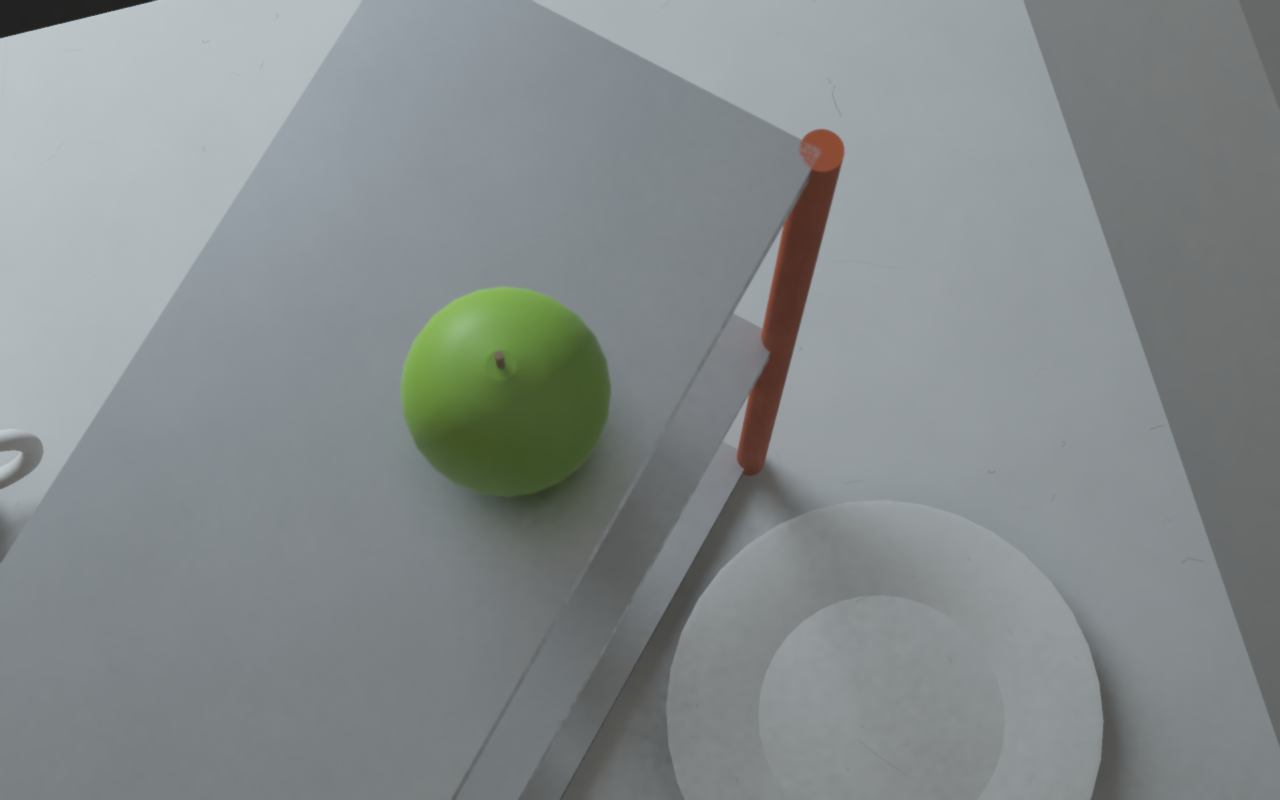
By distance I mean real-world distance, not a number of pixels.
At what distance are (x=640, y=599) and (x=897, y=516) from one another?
131 mm

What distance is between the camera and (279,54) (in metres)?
1.15

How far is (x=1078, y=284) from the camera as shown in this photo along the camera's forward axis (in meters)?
1.12

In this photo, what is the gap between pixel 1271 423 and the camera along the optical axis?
0.96 meters

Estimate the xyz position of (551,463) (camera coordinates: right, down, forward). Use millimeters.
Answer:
(-25, 18, 626)

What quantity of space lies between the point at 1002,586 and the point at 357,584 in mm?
486

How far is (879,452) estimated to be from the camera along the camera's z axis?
1.10m

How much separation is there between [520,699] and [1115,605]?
0.36 meters

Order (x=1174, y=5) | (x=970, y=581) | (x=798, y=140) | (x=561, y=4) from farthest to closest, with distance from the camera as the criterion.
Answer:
(x=561, y=4) → (x=970, y=581) → (x=1174, y=5) → (x=798, y=140)

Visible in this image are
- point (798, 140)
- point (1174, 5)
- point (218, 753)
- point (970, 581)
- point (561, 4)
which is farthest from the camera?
point (561, 4)

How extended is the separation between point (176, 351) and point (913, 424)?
1.671 ft

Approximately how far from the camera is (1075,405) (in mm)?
1106

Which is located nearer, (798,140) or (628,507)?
(798,140)

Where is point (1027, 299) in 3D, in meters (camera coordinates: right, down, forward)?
(0.195, -0.051, 1.120)

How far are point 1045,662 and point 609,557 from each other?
0.29 metres

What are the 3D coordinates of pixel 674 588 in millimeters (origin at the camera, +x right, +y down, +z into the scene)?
(17, 91, 1069)

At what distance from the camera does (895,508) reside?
1074 mm

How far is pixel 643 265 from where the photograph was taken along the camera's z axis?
0.68 metres

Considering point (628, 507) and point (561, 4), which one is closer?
point (628, 507)

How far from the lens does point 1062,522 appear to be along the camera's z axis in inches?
42.92

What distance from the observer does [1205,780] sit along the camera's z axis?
1.06 meters

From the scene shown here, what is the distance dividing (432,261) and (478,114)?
0.165ft
